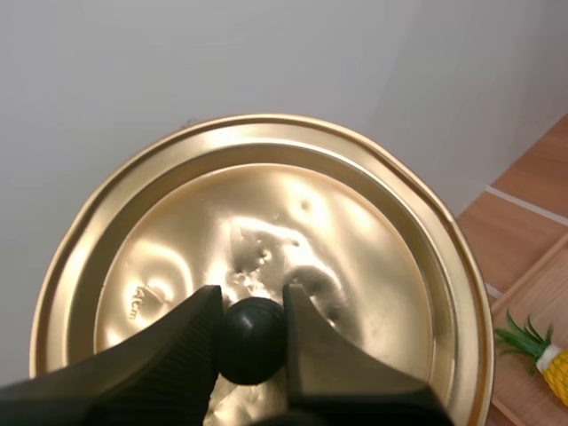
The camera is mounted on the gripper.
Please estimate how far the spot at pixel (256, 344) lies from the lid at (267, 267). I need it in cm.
3 centimetres.

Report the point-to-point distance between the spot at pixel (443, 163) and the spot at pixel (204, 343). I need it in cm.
51 centimetres.

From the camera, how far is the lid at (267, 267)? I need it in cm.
14 centimetres.

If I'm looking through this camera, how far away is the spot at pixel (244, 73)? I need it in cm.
30 centimetres.

